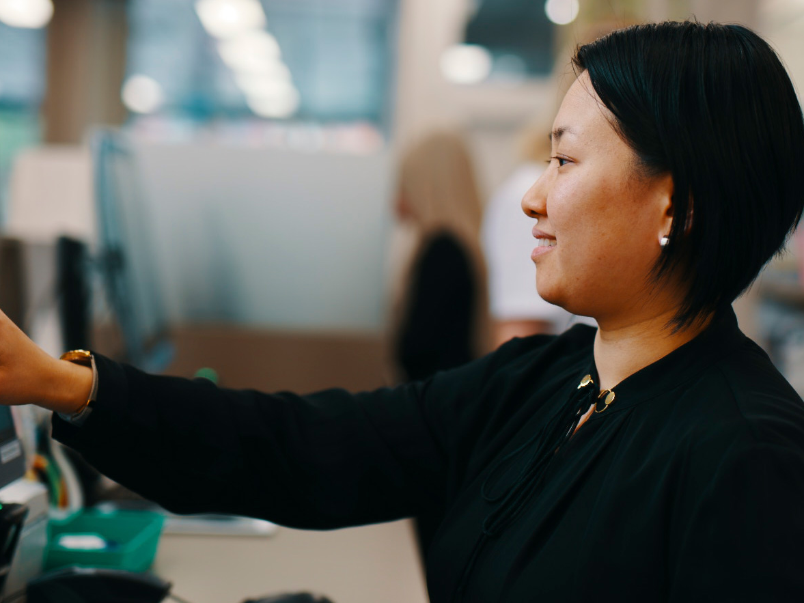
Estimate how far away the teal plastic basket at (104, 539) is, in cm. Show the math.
Edges: (48, 539), (159, 540)
Physical span ≈ 14.9 cm
Span in the image = sqrt((159 - 48)^2 + (540 - 539)^2) = 111 px
Focal length ≈ 800 px
Distance = focal length * physical span / span in the image = 800 * 14.9 / 111 = 107.4 cm
